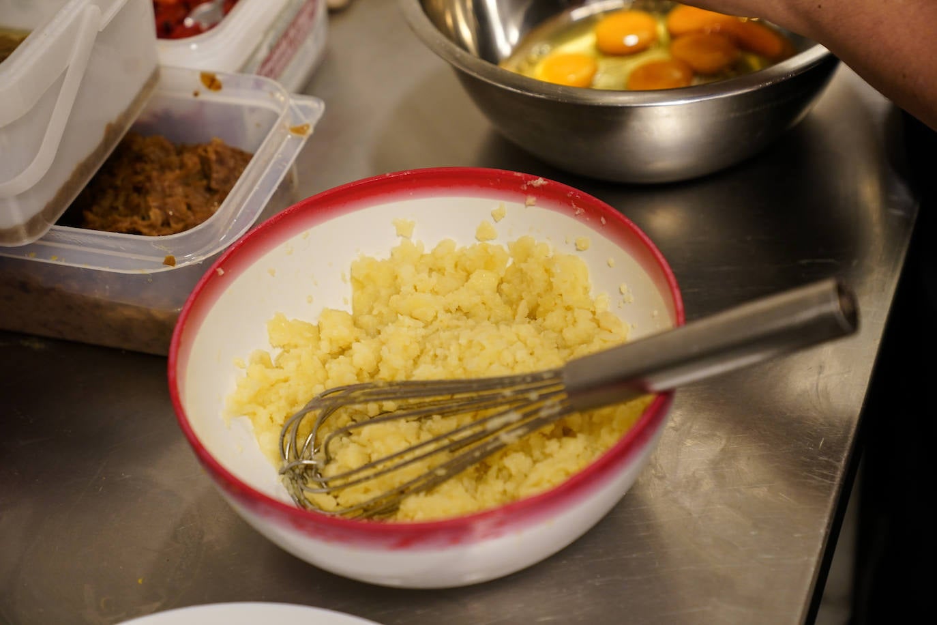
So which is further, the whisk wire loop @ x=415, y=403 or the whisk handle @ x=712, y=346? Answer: the whisk wire loop
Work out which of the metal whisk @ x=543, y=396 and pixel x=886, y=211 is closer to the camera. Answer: the metal whisk @ x=543, y=396
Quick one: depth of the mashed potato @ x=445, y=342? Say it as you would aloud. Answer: sixty-four centimetres
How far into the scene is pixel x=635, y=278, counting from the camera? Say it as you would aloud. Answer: sixty-four centimetres
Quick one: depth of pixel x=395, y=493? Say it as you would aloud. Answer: fifty-seven centimetres
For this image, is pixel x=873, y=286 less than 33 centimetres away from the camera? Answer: no
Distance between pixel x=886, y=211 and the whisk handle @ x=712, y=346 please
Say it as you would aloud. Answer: thirty-three centimetres
